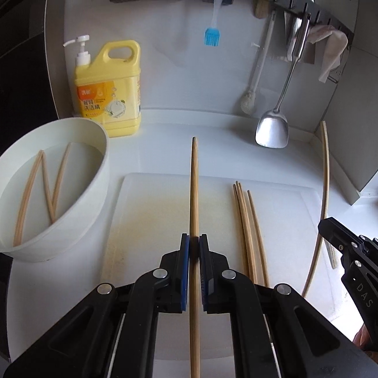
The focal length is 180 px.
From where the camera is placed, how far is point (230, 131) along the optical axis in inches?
17.45

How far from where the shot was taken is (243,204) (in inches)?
10.39

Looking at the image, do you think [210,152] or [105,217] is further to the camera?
[210,152]

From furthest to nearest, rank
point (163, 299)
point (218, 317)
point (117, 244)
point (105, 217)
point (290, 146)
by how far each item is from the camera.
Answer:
point (290, 146) → point (105, 217) → point (117, 244) → point (218, 317) → point (163, 299)

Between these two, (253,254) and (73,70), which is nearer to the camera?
(253,254)

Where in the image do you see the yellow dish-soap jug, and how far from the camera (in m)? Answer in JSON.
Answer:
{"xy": [107, 90], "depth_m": 0.284}

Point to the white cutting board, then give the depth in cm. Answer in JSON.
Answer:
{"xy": [150, 215], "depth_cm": 24.6}

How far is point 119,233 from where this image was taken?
0.222 m

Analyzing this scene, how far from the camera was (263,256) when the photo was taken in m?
0.216

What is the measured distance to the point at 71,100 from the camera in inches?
13.95

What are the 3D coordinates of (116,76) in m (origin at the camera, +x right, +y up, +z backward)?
(-0.138, 0.213, -0.267)

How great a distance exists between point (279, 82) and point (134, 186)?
0.425 metres

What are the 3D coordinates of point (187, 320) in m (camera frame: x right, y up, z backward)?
(-0.003, -0.146, -0.160)

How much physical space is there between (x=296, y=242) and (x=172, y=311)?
0.819 feet

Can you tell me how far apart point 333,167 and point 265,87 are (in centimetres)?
30.2

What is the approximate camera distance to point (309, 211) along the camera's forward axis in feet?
0.921

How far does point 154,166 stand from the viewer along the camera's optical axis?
0.325 metres

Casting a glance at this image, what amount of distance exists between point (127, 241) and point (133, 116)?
264 mm

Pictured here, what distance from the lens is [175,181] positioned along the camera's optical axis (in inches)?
11.47
